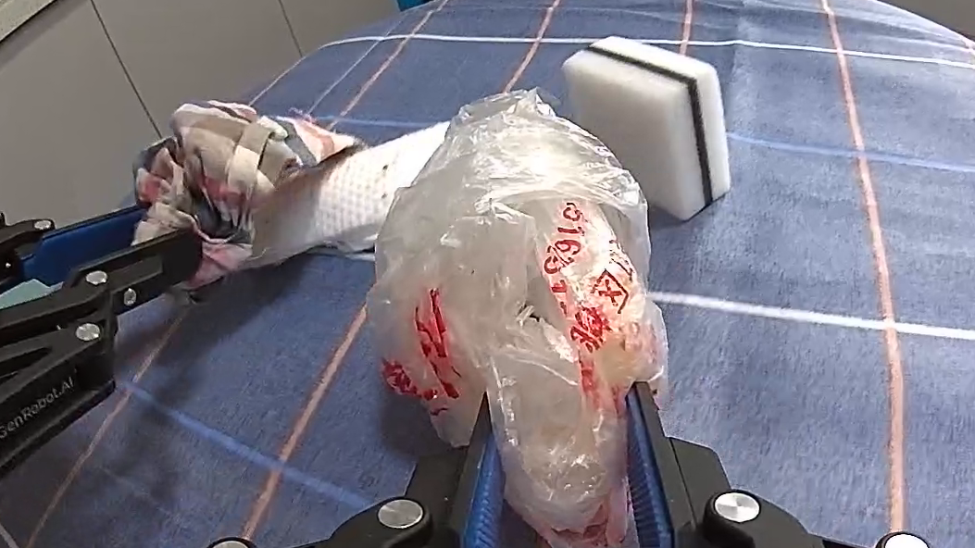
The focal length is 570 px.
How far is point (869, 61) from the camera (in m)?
0.264
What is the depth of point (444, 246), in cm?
12.3
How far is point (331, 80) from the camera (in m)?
0.337
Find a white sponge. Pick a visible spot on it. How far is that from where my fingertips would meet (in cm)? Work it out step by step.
Where the fingertips would meet: at (561, 419), depth: about 12.9 cm
White sponge: at (650, 104), depth: about 17.8 cm
Ahead = object depth - fingertip depth = 17.8 - 12.9 = 4.9 cm
Right of the fingertips: about 2.9 cm
Down from the fingertips: about -8.7 cm
Straight-line distance = sqrt(ahead^2 + right^2 + down^2) = sqrt(4.9^2 + 2.9^2 + (-8.7)^2) = 10.4 cm
